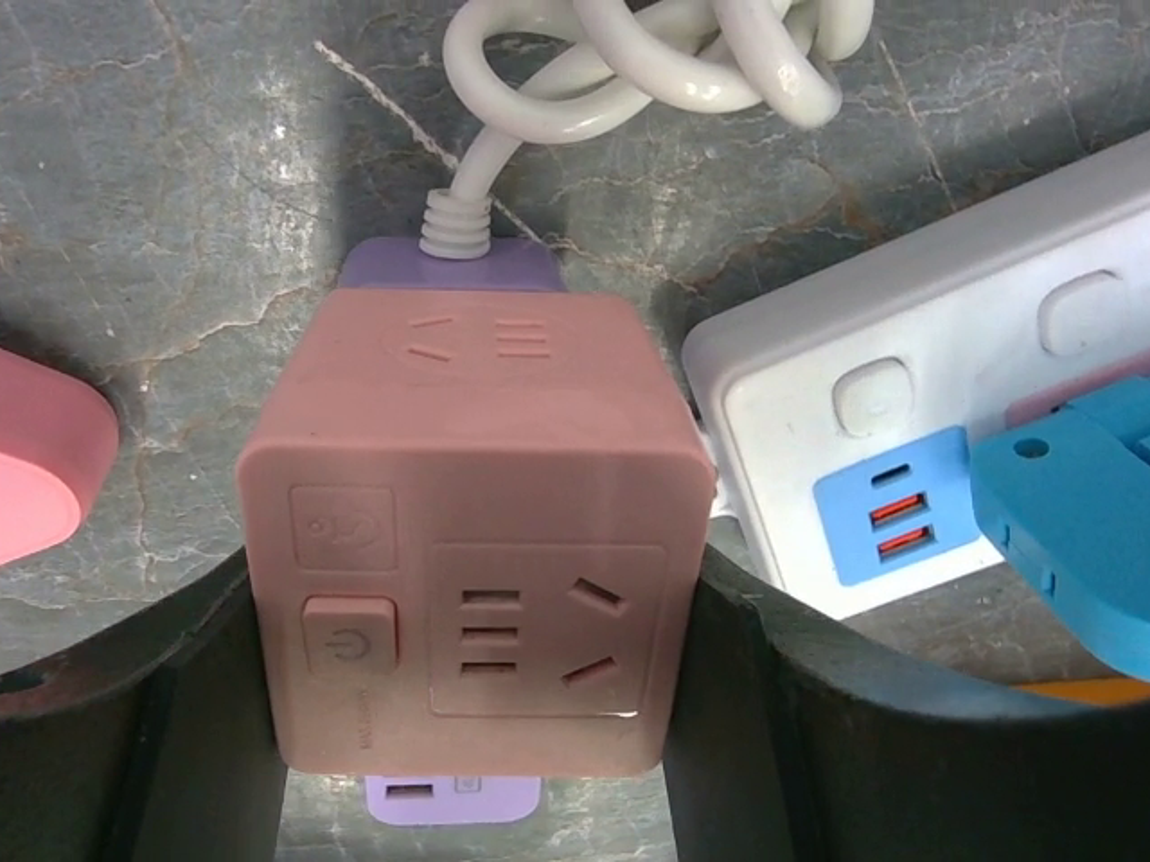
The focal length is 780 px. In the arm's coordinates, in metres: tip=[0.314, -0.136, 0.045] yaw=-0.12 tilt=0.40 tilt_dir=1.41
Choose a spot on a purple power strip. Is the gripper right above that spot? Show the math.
Purple power strip: pixel (389, 252)
Spot straight below the gripper: (478, 529)
Error right in the picture ≈ -0.017 m
Error up in the picture ≈ 0.044 m
Picture right, in the arm's axes = (cos(yaw), sin(yaw)) = (cos(-0.12), sin(-0.12)) = (0.993, -0.120)
Picture up, in the arm's axes = (-sin(yaw), cos(yaw)) = (0.120, 0.993)
Move = error right × picture right + error up × picture up = -0.017 × (0.993, -0.120) + 0.044 × (0.120, 0.993) = (-0.012, 0.046) m
Goal = tip + move = (0.314, -0.136) + (-0.012, 0.046) = (0.302, -0.090) m
Length of the move = √((-0.012)² + 0.046²) = 0.048 m
Lined up (within 0.02 m)? 0.048 ≥ 0.02, so no
